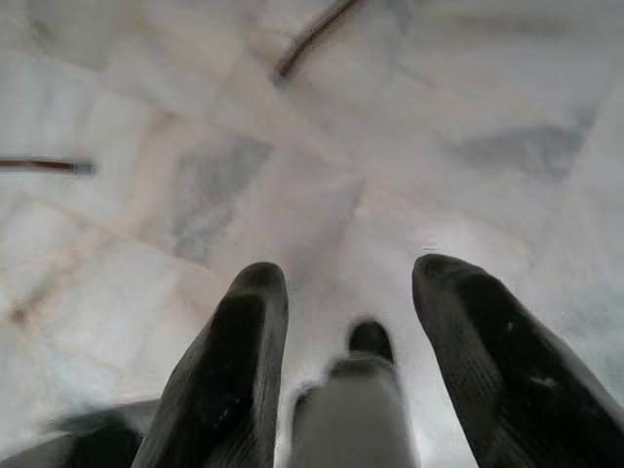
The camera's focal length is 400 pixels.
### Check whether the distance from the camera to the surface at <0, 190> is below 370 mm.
No

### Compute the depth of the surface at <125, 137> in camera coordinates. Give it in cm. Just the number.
82

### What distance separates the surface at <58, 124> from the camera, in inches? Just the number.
33

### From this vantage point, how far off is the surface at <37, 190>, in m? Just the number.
0.84

